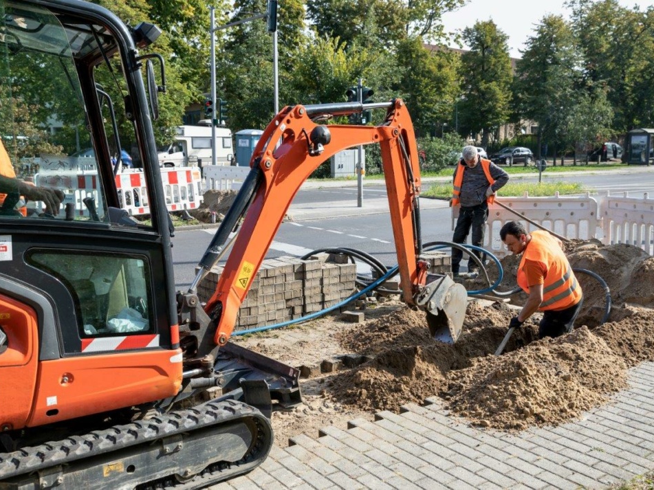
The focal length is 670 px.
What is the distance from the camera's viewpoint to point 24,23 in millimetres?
3768

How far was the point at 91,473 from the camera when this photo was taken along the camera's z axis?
151 inches

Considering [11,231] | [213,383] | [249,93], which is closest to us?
[11,231]

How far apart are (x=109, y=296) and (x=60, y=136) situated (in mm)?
980

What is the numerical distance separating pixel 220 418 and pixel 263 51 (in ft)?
147

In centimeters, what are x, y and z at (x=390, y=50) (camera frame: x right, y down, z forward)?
(497, -1510, 5219)

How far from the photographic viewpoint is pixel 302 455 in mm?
4708

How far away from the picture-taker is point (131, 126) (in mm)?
4623

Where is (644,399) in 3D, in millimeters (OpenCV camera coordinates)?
(2658, 1297, 5594)

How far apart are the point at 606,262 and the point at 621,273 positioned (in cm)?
26

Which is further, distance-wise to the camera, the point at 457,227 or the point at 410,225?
the point at 457,227

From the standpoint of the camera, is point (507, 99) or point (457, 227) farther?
point (507, 99)

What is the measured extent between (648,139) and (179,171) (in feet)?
132

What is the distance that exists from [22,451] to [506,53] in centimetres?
5809

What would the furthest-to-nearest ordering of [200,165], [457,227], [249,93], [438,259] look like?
[249,93] > [200,165] > [457,227] > [438,259]

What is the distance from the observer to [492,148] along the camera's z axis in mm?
59019

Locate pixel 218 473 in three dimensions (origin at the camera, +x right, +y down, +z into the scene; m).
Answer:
(-0.70, 1.48, 4.37)

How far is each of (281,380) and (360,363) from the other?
1832 mm

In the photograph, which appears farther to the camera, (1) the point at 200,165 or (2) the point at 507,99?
(2) the point at 507,99

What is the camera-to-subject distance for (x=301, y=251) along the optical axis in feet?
44.2

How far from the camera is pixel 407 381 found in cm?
581

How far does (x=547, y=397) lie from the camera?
17.4ft

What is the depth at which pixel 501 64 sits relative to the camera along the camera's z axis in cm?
5568
